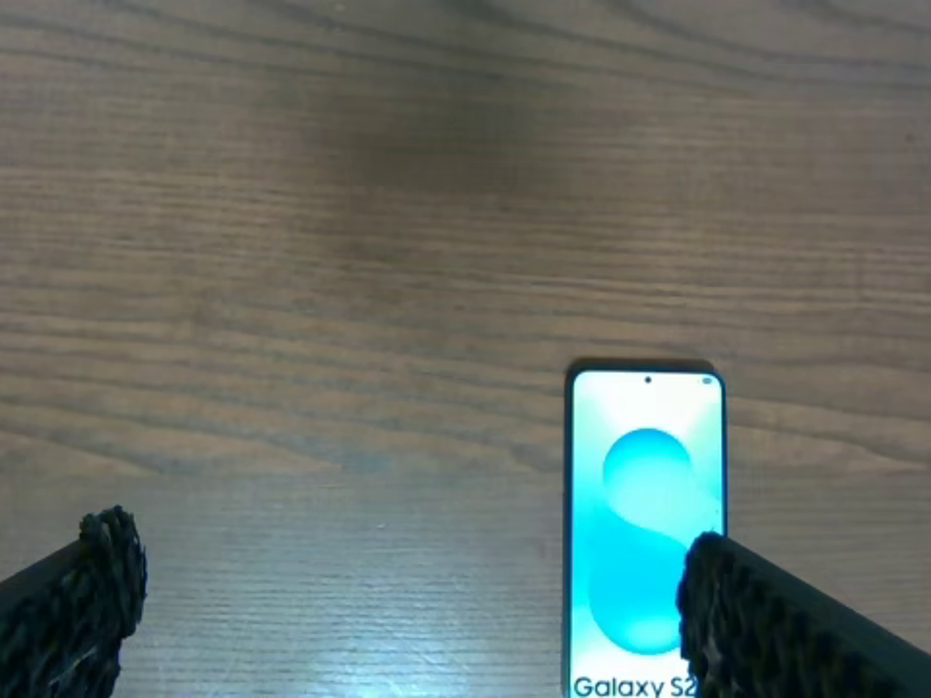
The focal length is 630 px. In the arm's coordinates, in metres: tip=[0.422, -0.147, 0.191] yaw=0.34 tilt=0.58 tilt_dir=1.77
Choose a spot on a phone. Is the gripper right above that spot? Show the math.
Phone: at (646, 524)
Where the gripper would land: (370, 474)
Offset right in the picture ≈ 0.126 m
Offset up in the picture ≈ -0.021 m
Picture right, in the arm's axes = (cos(yaw), sin(yaw)) = (cos(0.34), sin(0.34)) = (0.943, 0.333)
Picture up, in the arm's axes = (-sin(yaw), cos(yaw)) = (-0.333, 0.943)
Move = offset right × picture right + offset up × picture up = 0.126 × (0.943, 0.333) + (-0.021) × (-0.333, 0.943) = (0.126, 0.022) m
Target = tip + move = (0.422, -0.147) + (0.126, 0.022) = (0.548, -0.125) m
Distance to move = √(0.126² + 0.022²) = 0.128 m
Lined up (within 0.02 m)? 0.128 ≥ 0.02, so no
